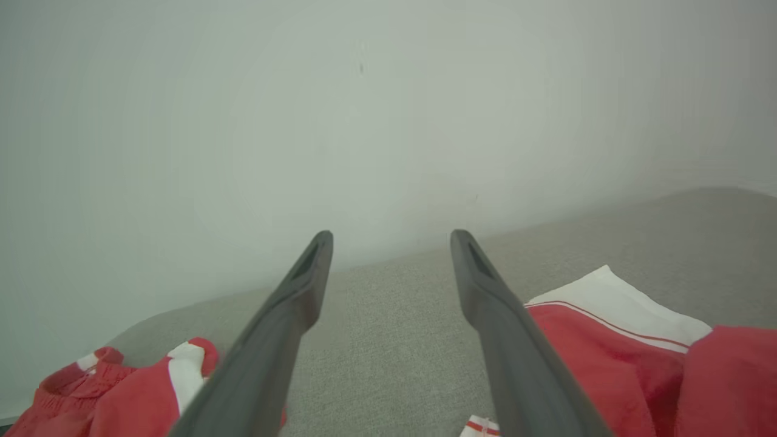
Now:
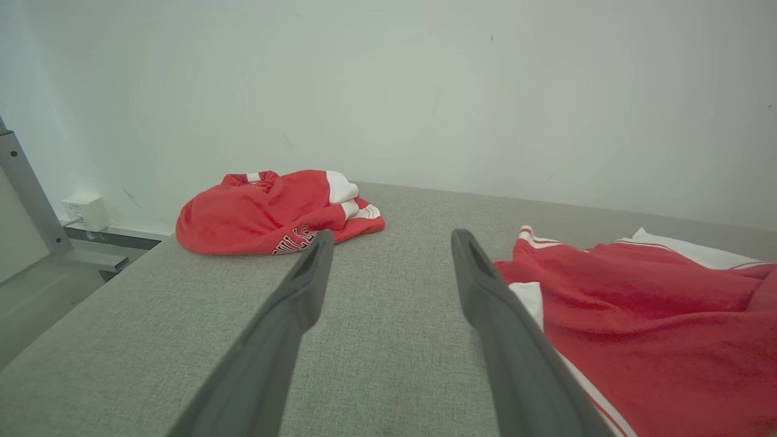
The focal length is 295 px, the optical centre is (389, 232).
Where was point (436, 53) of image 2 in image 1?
[300, 107]
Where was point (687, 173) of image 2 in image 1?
[601, 156]
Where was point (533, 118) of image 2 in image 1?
[436, 148]
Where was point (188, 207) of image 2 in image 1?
out of view
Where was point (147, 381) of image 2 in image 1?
out of view
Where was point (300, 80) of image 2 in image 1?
[137, 184]
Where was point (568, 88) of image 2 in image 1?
[462, 107]
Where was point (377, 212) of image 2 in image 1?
hidden
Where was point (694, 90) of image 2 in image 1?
[586, 74]
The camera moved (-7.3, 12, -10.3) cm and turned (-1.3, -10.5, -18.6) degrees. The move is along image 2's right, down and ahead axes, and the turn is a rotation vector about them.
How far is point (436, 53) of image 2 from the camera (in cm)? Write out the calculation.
Match in image 1: (300, 107)
Lens distortion: small
Corrected for the turn = (300, 107) rotated by (1.3, 10.5, 18.6) degrees = (399, 89)
Shift in x = 399 - 436 = -37 px
Pixels from centre = 399 - 389 = 10 px
Depth = (focal length · move right - pixels from centre · move ahead) / shift = (295 · (-7.3) - 10 · (-10.3)) / (-37) = (-2153.5 - (-103)) / (-37) = -2050.5 / (-37) = 55.4 cm
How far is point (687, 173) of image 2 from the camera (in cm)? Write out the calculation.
Match in image 1: (601, 156)
Lens distortion: too large to triangulate
Depth by eye ≈ 59.4 cm
